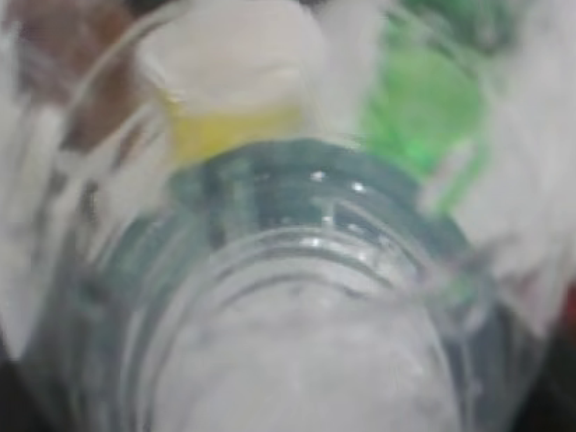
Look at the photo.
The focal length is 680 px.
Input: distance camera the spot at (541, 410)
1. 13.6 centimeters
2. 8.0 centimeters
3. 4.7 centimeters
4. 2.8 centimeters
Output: 2. 8.0 centimeters
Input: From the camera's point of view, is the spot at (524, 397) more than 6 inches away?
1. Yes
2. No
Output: 2. No
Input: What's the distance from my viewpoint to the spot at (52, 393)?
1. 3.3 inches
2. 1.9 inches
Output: 1. 3.3 inches
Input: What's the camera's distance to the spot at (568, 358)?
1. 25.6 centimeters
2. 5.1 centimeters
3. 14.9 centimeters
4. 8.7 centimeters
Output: 4. 8.7 centimeters
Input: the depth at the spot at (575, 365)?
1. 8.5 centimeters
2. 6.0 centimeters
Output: 1. 8.5 centimeters
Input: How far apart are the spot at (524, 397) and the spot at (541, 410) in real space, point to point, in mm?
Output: 6 millimeters
